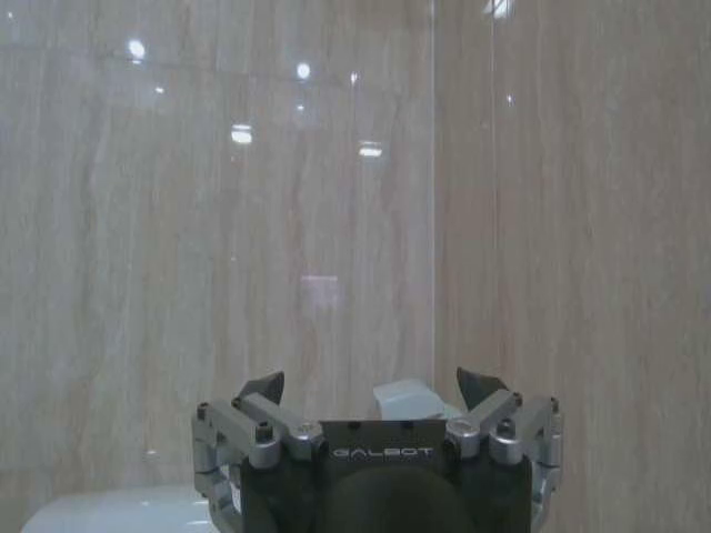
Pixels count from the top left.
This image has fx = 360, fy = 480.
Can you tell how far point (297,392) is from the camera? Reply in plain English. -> 74.8 centimeters, roughly.
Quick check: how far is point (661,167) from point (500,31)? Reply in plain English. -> That's roughly 35.8 centimeters.
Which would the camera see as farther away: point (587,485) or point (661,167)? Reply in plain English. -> Point (587,485), it's more distant.
